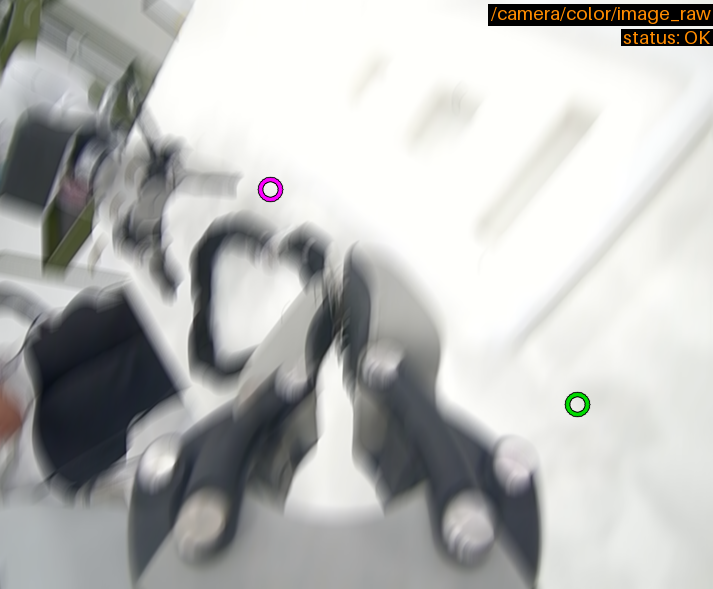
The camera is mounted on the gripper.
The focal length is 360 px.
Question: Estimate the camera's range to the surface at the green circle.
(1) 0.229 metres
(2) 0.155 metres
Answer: 1

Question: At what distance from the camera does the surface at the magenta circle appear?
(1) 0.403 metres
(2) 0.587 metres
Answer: 1

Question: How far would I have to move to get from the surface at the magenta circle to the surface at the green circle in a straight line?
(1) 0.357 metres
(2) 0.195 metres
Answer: 1

